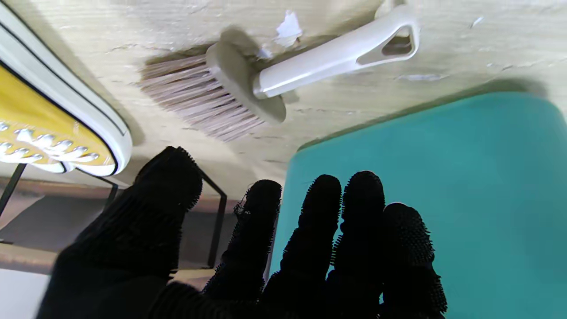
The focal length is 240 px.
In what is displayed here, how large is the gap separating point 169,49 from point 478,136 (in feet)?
0.691

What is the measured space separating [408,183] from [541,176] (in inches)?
2.60

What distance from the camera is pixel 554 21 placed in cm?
11.4

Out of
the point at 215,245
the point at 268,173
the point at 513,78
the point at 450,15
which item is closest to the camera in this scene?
the point at 450,15

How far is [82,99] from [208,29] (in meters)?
0.141

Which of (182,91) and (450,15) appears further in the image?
(182,91)

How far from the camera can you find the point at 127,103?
23.3cm

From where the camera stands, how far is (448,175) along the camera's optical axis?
6.12 inches

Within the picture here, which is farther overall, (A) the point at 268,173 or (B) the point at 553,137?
(A) the point at 268,173

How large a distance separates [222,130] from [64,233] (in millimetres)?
583

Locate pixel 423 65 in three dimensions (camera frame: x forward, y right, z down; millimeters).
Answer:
(150, 91, -64)

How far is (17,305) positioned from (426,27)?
81.5 centimetres

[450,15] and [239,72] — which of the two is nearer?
[450,15]

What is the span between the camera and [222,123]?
0.774 ft

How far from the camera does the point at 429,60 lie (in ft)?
0.477

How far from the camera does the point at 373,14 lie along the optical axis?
125mm

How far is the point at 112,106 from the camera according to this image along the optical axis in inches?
9.53

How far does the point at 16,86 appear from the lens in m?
0.160

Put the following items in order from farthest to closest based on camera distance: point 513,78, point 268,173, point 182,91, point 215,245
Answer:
1. point 215,245
2. point 268,173
3. point 182,91
4. point 513,78

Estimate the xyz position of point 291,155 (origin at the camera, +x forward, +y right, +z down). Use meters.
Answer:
(0.299, 0.018, -0.017)

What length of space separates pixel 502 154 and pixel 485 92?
50 millimetres

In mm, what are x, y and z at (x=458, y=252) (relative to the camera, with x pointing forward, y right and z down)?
(136, 102, 47)

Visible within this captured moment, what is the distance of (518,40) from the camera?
12.6 cm
